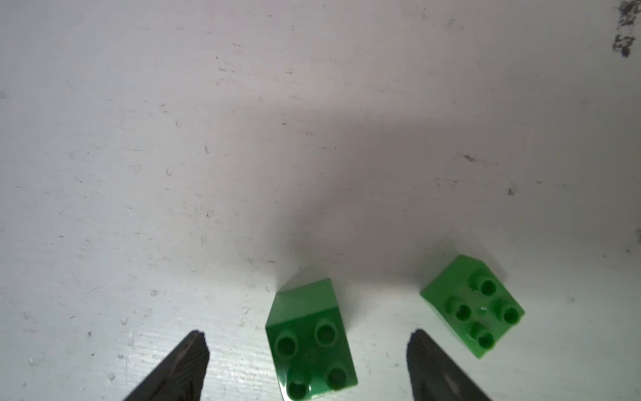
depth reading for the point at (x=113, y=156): 13.9 cm.
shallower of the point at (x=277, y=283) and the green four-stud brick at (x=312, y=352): The green four-stud brick at (x=312, y=352).
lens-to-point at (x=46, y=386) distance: 13.8 cm.
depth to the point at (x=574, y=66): 15.7 cm.
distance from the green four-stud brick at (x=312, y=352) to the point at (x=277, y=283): 4.4 cm.
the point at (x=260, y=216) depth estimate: 14.5 cm.
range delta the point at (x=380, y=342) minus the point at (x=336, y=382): 4.0 cm.
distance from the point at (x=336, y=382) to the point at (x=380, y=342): 4.9 cm.
